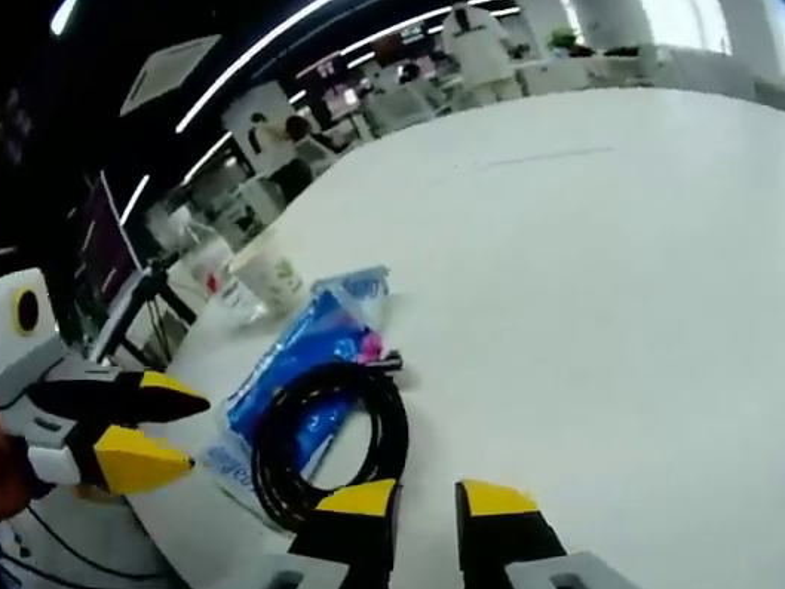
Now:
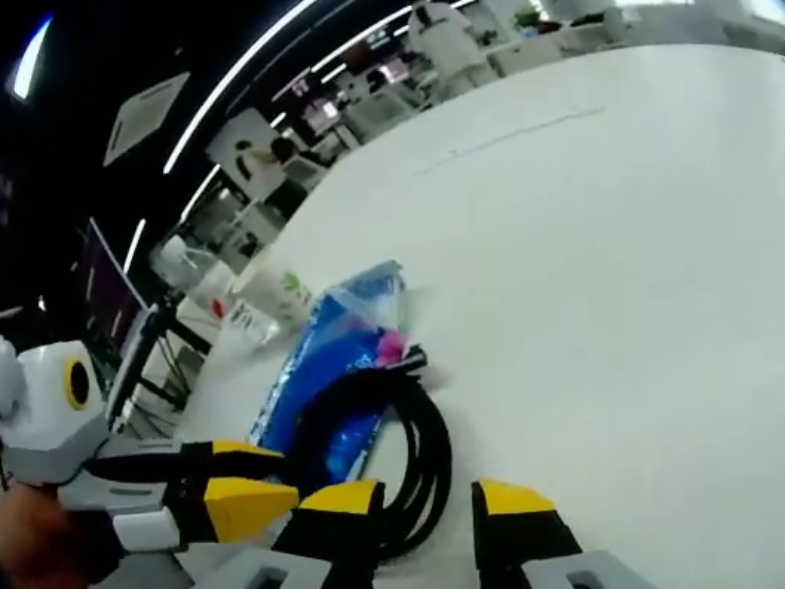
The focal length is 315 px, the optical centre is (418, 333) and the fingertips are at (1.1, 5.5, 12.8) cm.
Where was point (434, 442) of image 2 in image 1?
[394, 436]
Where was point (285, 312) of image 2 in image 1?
[275, 296]
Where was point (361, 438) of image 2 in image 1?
[330, 423]
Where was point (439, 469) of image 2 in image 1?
[396, 460]
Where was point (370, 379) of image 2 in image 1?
[345, 371]
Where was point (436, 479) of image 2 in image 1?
[392, 470]
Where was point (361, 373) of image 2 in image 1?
[339, 364]
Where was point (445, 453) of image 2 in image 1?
[403, 446]
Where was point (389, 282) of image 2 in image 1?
[374, 286]
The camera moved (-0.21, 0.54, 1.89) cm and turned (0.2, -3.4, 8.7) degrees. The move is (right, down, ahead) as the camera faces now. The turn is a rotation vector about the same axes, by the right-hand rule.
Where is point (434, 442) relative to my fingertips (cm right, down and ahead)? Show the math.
Same point in image 1: (394, 436)
Lens distortion: small
Without the rotation = (394, 436) rotated by (-0.2, 3.4, -8.7) degrees = (429, 438)
Disparity in x = 429 - 434 = -5 px, too small to triangulate
Estimated depth ≈ 14.0 cm
Right of the camera ≈ 0.7 cm
Down from the camera ≈ 5.1 cm
From the fingertips = (right, down, depth) - fingertips = (0.7, 5.1, 14.0) - (1.1, 5.5, 12.8) = (-0.4, -0.4, 1.2) cm
Is that point where the fingertips would close? maybe
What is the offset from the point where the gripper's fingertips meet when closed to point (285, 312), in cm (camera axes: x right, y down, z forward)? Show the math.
Same point in image 1: (275, 296)
Lens distortion: small
Without the rotation = (275, 296) rotated by (-0.2, 3.4, -8.7) degrees = (293, 318)
Disparity in x = 293 - 285 = 8 px, too small to triangulate
Estimated depth ≈ 30.8 cm
Right of the camera ≈ -13.8 cm
Down from the camera ≈ -2.2 cm
From the fingertips = (right, down, depth) - fingertips = (-13.8, -2.2, 30.8) - (1.1, 5.5, 12.8) = (-14.9, -7.7, 18.0) cm
Is that point where the fingertips would close? no
